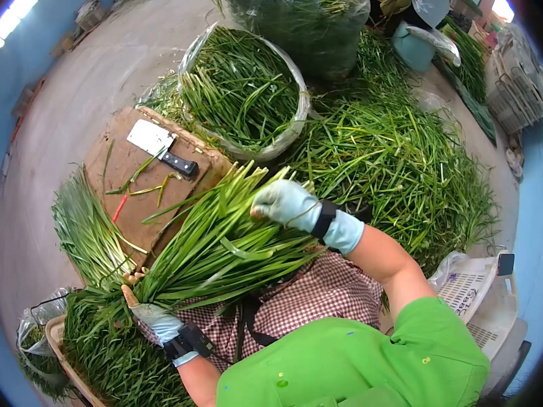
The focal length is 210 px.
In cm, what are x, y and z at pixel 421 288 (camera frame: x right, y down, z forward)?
(21.6, 11.9, 21.9)

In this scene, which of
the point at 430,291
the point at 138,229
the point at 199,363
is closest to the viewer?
the point at 430,291

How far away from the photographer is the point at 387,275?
0.946 feet

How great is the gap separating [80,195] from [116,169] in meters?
0.159

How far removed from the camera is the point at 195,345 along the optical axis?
10.65 inches

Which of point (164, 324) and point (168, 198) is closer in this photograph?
point (164, 324)

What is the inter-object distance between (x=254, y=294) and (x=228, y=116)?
0.539m

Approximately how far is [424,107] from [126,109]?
117.3 centimetres

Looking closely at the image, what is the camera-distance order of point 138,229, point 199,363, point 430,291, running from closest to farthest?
point 430,291 → point 199,363 → point 138,229

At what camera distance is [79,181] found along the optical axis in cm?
44.6

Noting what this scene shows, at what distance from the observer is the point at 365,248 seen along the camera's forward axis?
0.298 meters

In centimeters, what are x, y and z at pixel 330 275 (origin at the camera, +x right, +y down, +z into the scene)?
(12.5, 15.0, 40.9)

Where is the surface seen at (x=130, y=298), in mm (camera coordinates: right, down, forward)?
(-251, 173, 281)

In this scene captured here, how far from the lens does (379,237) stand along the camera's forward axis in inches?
11.65

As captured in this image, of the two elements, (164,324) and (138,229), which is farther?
(138,229)

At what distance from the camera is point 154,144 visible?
0.441 metres

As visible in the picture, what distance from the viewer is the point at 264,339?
13.35 inches

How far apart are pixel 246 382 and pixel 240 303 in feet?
0.980

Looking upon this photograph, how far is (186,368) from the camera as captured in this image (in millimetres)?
260

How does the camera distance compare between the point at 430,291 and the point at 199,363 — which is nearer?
the point at 430,291

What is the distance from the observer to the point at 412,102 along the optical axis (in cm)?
73.8

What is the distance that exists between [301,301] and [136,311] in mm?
320

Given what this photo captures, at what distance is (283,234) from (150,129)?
428 millimetres
